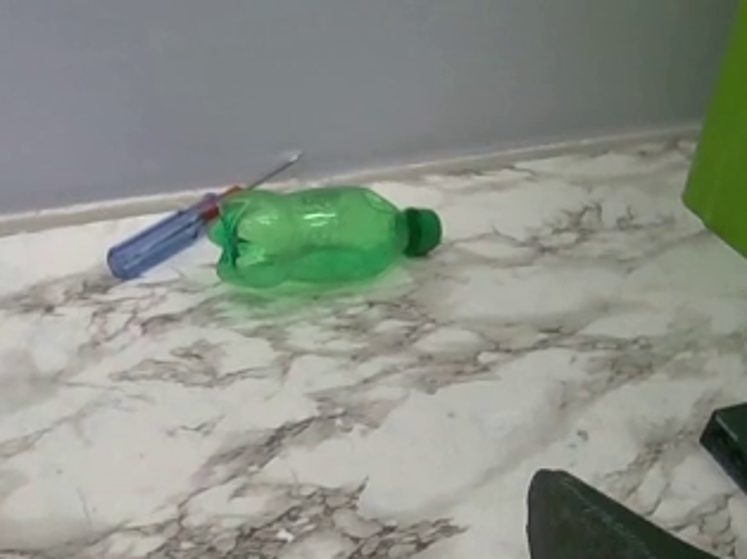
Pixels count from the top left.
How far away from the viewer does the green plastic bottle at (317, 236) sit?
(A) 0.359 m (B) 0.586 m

(B)

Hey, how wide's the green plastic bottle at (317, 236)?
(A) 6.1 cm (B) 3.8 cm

(A)

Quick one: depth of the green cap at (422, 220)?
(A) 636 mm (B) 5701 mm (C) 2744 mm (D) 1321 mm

(A)

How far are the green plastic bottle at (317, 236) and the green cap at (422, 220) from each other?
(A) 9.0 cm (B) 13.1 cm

(A)

